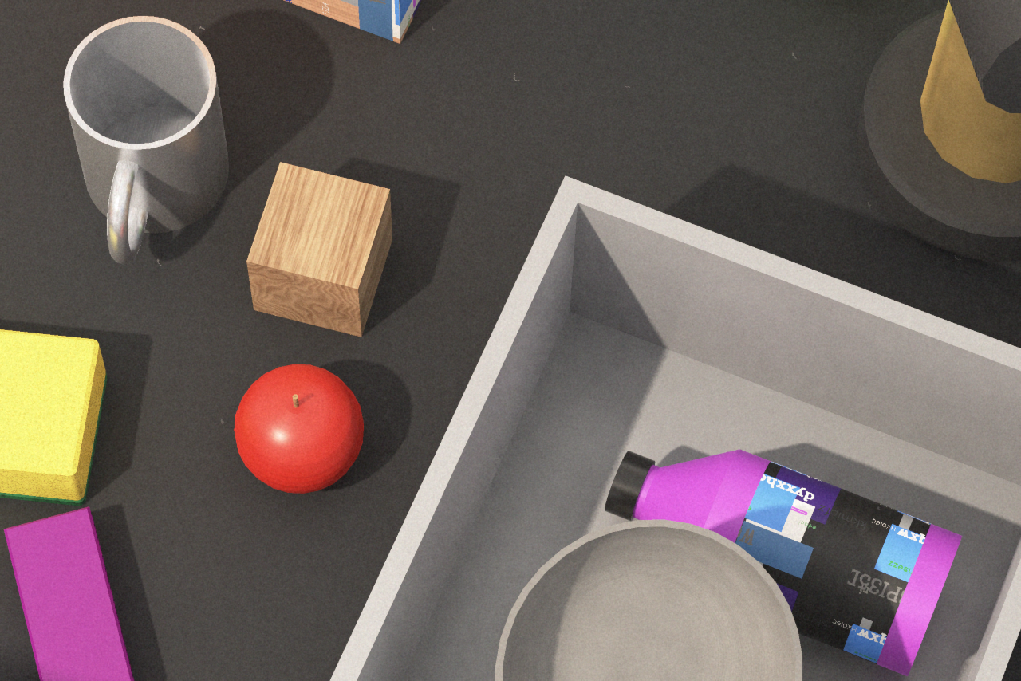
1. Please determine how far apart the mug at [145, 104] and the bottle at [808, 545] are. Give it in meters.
0.41 metres
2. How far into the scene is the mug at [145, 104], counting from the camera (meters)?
1.55 metres
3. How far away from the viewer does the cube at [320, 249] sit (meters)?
1.46 metres
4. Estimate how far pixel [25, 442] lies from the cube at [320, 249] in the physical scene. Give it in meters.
0.16 metres
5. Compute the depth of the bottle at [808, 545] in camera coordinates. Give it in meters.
1.39 metres
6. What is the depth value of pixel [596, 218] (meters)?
1.41 metres
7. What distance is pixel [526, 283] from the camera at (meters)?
1.38 metres
